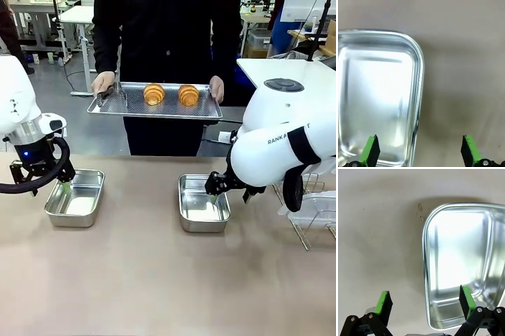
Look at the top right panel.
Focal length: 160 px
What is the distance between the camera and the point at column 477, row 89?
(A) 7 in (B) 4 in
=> A
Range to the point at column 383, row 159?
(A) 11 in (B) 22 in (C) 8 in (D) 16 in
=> C
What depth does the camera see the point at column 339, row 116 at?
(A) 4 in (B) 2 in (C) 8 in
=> C
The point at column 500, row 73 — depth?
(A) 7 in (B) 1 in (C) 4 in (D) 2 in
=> A
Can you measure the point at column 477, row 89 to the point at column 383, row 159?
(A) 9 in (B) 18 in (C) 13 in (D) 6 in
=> D
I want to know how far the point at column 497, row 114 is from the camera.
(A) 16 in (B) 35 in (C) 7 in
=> C
